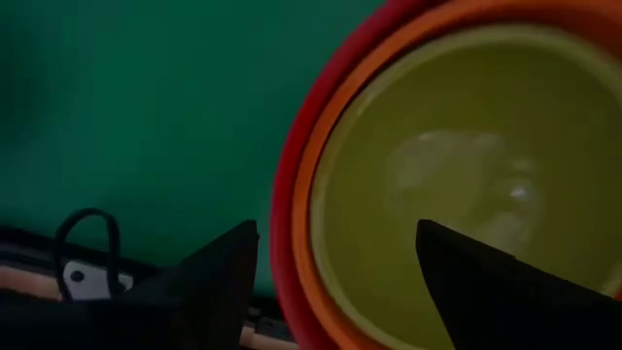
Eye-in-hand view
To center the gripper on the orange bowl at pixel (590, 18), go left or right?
right
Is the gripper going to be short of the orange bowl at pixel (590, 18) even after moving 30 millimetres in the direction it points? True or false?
true
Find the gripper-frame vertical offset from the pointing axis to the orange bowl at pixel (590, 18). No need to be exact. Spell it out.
up seventy-six millimetres
